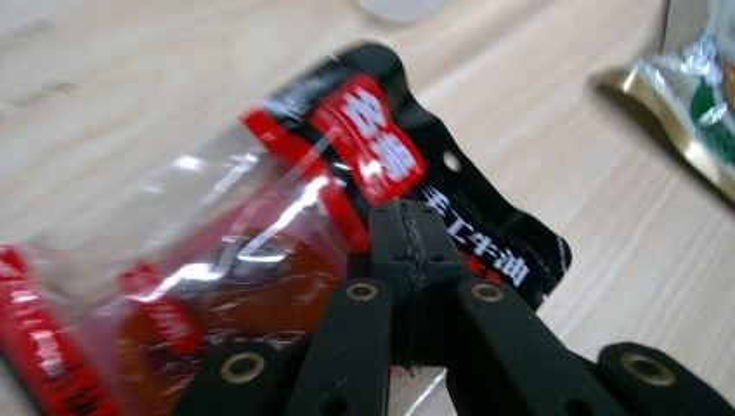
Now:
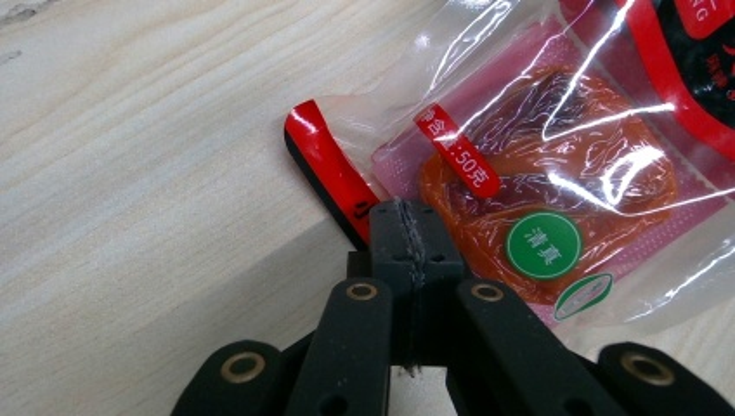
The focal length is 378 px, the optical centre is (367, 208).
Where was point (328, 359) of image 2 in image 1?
on the gripper
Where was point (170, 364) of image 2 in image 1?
out of view
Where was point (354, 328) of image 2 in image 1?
on the gripper
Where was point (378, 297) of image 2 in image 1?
on the gripper
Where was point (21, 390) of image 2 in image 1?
out of view
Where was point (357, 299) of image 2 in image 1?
on the gripper
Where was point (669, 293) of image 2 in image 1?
hidden
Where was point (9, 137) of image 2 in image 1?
out of view
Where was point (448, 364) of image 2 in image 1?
on the gripper
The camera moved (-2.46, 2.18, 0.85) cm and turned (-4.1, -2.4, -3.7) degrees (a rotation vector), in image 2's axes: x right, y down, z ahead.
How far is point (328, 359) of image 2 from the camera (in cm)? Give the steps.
Same point in image 1: it moves with the camera, so can't triangulate
Depth ≈ 5.4 cm
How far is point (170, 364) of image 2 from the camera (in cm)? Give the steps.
Same point in image 1: out of view, so can't triangulate
Depth ≈ 9.9 cm
